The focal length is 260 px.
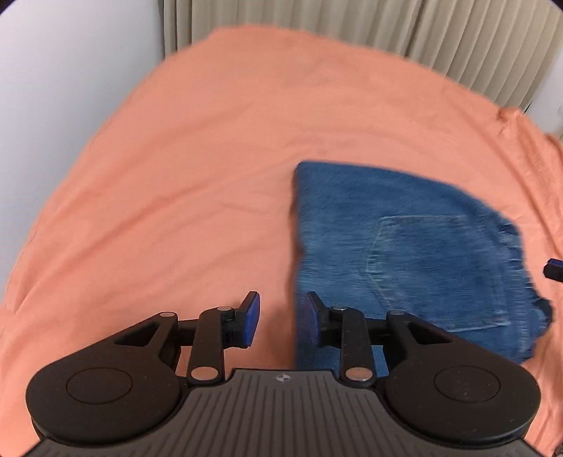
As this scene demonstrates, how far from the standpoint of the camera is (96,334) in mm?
144

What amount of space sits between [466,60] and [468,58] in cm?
2.8

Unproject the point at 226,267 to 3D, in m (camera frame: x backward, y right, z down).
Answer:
(-0.195, -0.042, 0.023)

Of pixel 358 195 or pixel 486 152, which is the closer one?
pixel 358 195

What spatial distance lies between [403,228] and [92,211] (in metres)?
0.284

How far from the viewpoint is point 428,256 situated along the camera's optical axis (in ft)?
0.677

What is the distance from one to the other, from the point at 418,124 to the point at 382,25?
1.022 m

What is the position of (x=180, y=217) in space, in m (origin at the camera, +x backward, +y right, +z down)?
(-0.212, -0.087, -0.017)

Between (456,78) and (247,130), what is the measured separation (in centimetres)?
160.0

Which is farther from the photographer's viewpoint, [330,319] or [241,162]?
[241,162]

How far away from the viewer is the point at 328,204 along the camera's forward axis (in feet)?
0.733

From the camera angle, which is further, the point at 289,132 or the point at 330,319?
the point at 289,132

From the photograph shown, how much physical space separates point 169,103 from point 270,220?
24.6 cm

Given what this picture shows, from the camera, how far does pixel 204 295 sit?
0.589 ft

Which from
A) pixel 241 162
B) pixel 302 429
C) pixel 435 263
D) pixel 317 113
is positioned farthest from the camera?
pixel 317 113

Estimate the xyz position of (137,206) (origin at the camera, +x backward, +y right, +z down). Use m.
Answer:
(-0.210, -0.131, -0.028)

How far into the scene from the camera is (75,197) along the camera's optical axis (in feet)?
0.645

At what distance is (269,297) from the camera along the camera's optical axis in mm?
188

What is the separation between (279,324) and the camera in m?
0.178

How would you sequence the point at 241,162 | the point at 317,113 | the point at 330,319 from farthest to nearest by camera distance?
the point at 317,113, the point at 241,162, the point at 330,319

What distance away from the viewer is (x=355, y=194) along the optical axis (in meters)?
0.228

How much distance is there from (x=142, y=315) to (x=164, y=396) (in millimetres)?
133

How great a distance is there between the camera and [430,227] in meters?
0.217
